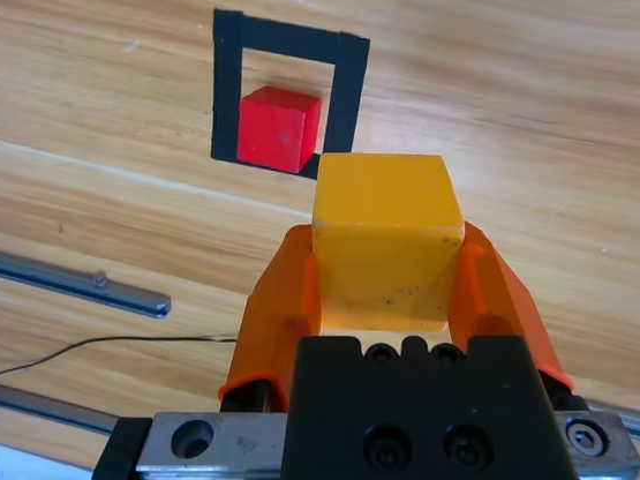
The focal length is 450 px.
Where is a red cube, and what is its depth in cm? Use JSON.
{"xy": [279, 128], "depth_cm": 27.1}
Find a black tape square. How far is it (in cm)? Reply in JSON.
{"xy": [346, 88], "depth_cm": 29.4}
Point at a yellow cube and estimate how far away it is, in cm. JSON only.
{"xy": [385, 239], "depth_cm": 12.4}
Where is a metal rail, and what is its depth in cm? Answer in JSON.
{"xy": [81, 283], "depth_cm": 39.6}
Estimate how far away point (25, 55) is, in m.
0.321
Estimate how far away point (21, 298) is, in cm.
43.5
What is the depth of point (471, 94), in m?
0.283
